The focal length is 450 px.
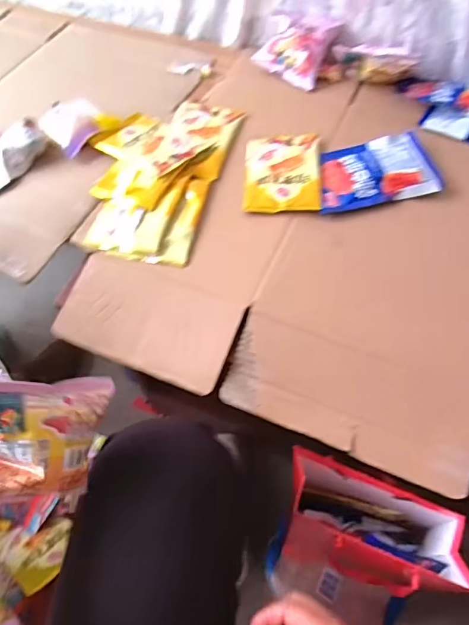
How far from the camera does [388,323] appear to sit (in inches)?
21.20

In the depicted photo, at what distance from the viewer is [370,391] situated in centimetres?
50.8

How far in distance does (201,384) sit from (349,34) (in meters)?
0.619

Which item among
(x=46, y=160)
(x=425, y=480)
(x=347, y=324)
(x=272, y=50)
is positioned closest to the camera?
(x=425, y=480)

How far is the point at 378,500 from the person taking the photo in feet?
1.710

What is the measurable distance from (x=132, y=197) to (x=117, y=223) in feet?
0.143

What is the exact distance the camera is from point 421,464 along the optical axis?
0.469 meters

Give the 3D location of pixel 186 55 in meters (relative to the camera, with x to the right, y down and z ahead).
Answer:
(-0.085, -0.456, 0.806)

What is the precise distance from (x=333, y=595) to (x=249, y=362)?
406 millimetres

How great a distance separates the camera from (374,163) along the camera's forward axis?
626 millimetres

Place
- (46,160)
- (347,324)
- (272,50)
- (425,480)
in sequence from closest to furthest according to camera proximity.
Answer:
(425,480)
(347,324)
(46,160)
(272,50)

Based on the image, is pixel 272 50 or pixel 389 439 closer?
pixel 389 439

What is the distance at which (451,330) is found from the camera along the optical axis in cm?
51.7

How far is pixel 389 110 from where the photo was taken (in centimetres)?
69.6

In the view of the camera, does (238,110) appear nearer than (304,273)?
No

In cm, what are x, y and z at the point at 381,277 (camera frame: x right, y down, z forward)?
(18.3, -4.4, 56.6)

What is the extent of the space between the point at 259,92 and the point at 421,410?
21.95 inches

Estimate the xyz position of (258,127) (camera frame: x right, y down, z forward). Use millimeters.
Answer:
(37, -287, 702)

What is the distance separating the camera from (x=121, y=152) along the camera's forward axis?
668 mm

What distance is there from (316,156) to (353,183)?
7.3cm

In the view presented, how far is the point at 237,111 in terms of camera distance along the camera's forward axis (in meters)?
0.721

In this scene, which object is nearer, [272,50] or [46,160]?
[46,160]

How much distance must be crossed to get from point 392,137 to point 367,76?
12.1 centimetres
